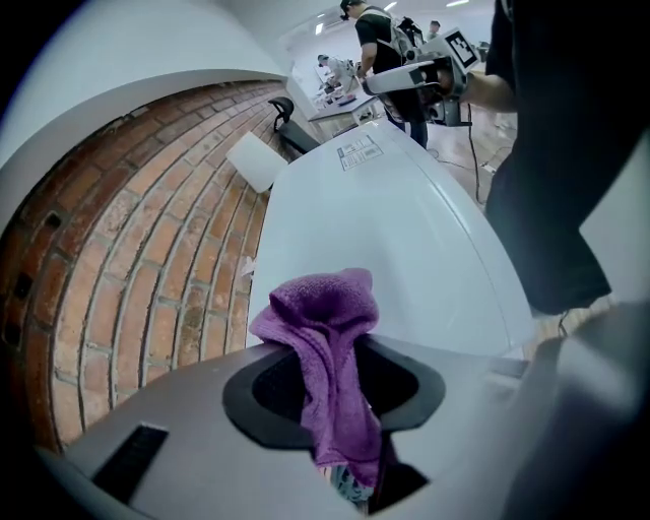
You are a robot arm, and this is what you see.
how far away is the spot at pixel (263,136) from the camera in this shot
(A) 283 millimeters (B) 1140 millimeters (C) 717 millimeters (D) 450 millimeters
C
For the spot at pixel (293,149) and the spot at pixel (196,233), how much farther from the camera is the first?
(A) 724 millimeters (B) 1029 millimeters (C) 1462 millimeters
A
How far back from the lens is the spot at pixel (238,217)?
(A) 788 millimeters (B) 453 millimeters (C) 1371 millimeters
B
